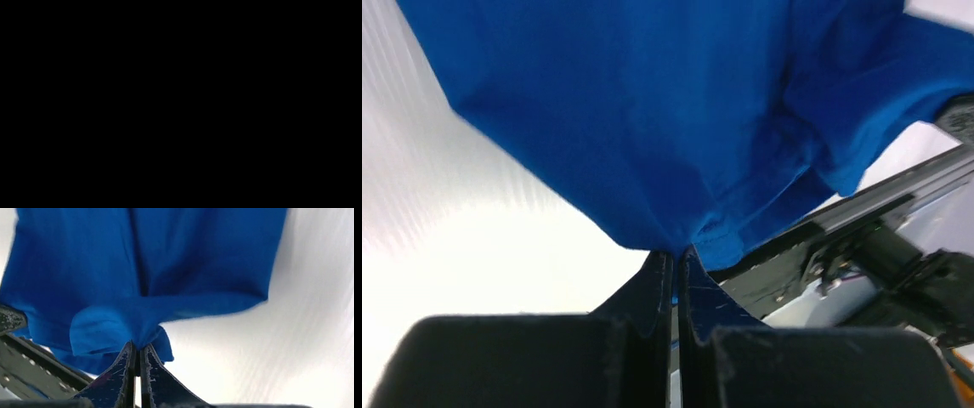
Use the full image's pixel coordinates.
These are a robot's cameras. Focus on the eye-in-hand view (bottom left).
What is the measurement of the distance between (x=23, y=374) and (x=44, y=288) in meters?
0.247

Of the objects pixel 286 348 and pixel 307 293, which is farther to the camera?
pixel 286 348

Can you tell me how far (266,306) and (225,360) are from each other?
58mm

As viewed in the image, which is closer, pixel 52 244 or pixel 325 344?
pixel 325 344

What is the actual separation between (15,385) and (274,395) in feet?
1.386

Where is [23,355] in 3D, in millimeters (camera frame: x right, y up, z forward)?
(-229, -71, 386)

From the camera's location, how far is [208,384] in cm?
23.8

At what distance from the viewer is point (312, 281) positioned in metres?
0.167

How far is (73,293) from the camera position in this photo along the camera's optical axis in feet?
0.790

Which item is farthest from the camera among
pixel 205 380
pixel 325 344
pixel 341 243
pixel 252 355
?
pixel 205 380

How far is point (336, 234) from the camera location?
152mm

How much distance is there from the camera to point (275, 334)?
0.624 ft

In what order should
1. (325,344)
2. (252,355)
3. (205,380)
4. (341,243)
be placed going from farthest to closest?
1. (205,380)
2. (252,355)
3. (325,344)
4. (341,243)

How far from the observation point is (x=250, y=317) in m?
0.194

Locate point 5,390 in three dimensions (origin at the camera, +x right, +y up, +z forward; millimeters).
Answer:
(-320, -155, 476)

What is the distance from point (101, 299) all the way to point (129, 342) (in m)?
0.112

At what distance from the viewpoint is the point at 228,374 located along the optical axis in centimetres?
22.3

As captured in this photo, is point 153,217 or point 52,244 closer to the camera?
point 153,217

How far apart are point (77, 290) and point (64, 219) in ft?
0.206

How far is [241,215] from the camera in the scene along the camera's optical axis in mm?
165

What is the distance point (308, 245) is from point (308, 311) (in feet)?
0.132

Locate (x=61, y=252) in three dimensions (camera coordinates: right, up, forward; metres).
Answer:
(-0.105, 0.051, 0.239)

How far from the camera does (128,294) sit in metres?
0.223
